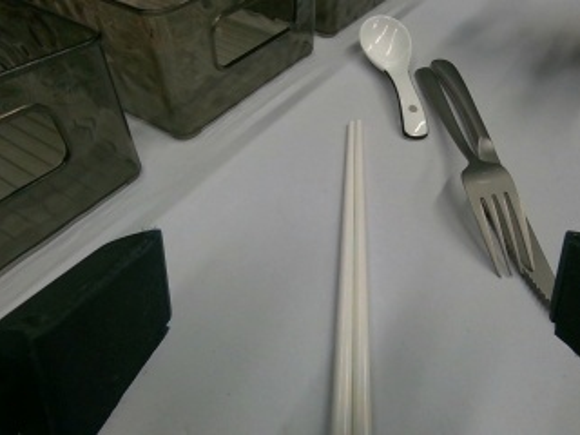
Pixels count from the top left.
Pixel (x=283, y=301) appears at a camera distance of eighteen centimetres.
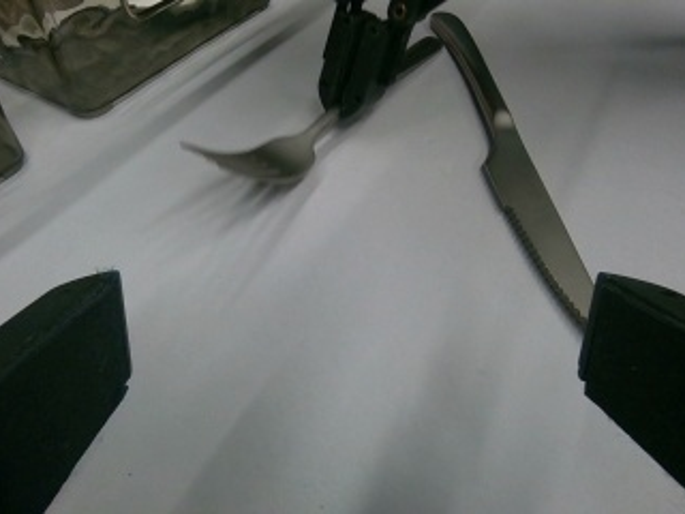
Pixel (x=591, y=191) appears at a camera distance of twenty-one centimetres.
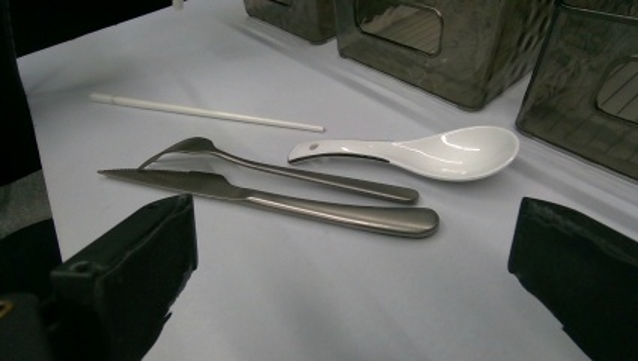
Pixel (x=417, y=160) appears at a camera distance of nineteen centimetres.
